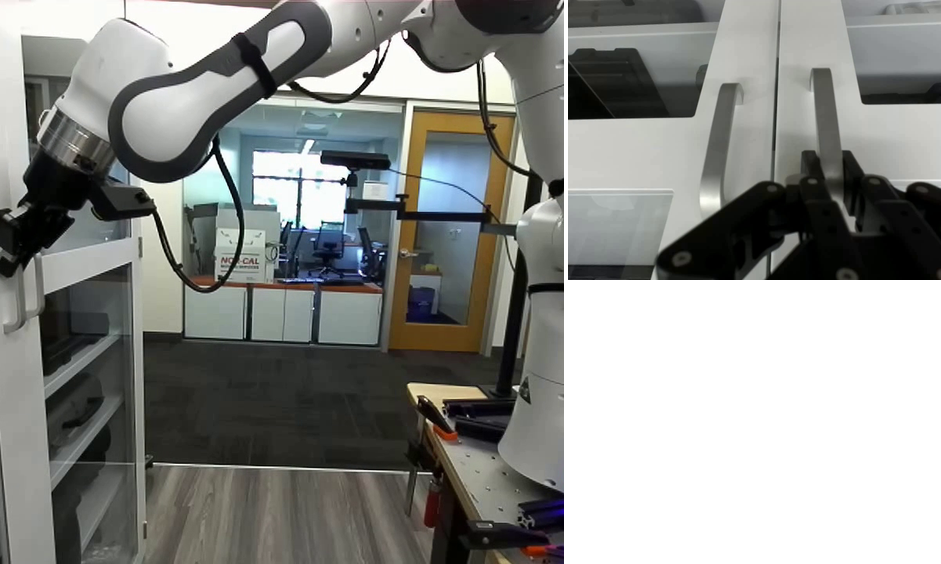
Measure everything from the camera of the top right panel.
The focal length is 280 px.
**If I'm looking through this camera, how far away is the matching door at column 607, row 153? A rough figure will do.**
~226 mm.

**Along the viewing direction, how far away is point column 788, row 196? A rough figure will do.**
~123 mm.

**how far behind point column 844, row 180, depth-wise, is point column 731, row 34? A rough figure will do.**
~148 mm.

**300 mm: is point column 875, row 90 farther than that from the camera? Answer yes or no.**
Yes.

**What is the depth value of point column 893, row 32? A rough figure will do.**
~377 mm.

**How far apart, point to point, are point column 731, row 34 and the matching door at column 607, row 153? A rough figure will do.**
~162 mm.

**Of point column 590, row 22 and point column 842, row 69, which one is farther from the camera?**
Point column 590, row 22.

